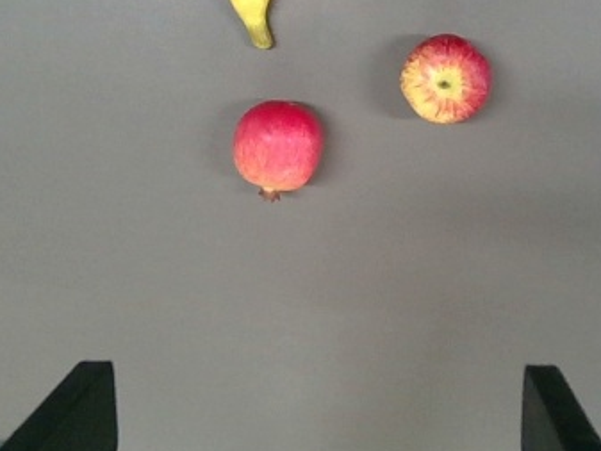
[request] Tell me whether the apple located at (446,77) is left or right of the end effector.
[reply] right
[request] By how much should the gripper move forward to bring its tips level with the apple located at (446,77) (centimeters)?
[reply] 40.4 cm
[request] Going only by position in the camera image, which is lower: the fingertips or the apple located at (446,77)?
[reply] the fingertips
